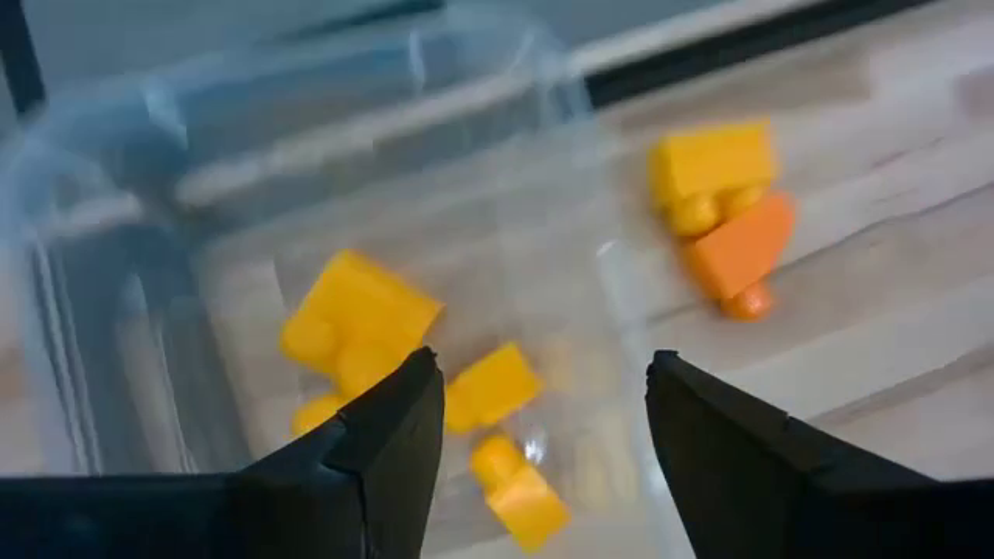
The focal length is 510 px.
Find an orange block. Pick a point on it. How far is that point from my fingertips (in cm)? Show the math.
Where the fingertips would meet: pixel (548, 372), depth ≈ 11.0 cm
Orange block: pixel (733, 255), depth ≈ 28.7 cm
Ahead = object depth - fingertip depth = 28.7 - 11.0 = 17.7 cm
Right of the fingertips ≈ 12.3 cm
Down from the fingertips ≈ -3.6 cm
Total distance = sqrt(ahead^2 + right^2 + down^2) = sqrt(17.7^2 + 12.3^2 + (-3.6)^2) = 21.9 cm
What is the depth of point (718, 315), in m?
0.316
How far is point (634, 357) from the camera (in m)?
0.312
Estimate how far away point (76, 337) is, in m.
0.293
